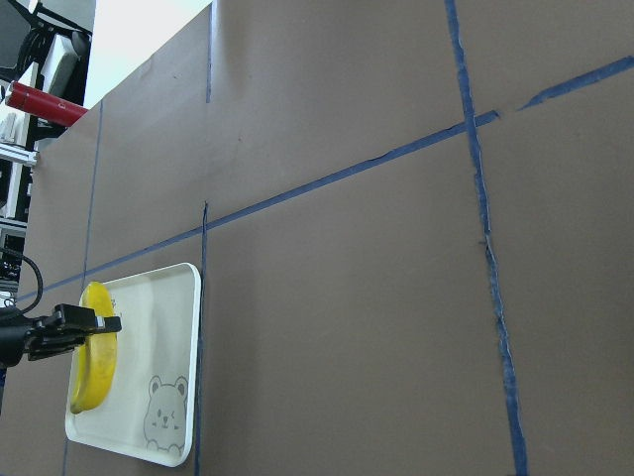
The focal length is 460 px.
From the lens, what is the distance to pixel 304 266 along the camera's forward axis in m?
0.514

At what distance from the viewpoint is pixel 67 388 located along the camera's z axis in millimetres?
858

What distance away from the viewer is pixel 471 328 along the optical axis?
374mm

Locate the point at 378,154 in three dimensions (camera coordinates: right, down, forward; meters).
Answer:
(0.063, -0.085, 0.473)

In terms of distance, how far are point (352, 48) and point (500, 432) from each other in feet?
1.383

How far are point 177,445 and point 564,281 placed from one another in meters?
0.511

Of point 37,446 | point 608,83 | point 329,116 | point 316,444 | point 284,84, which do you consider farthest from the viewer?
point 37,446

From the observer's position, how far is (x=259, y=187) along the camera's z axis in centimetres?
59.5

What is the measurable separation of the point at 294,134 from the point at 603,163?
34.2 cm

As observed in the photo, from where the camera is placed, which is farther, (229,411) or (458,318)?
(229,411)

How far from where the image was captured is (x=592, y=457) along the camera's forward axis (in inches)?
11.93

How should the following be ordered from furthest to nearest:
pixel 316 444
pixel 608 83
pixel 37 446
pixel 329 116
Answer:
pixel 37 446, pixel 329 116, pixel 316 444, pixel 608 83

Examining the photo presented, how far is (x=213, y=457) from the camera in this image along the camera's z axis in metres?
0.553

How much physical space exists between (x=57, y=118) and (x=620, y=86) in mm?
1251

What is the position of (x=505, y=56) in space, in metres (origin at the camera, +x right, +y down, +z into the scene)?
(0.164, -0.158, 0.401)

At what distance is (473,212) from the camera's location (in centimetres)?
39.3

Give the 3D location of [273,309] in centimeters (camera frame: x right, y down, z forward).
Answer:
(-5.2, 8.5, 53.2)

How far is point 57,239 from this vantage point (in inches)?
41.04

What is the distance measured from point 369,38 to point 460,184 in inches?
8.57

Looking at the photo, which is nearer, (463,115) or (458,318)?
(458,318)

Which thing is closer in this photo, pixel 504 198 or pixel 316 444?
pixel 504 198

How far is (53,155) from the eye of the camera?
1.181m

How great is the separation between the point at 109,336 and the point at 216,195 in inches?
10.08
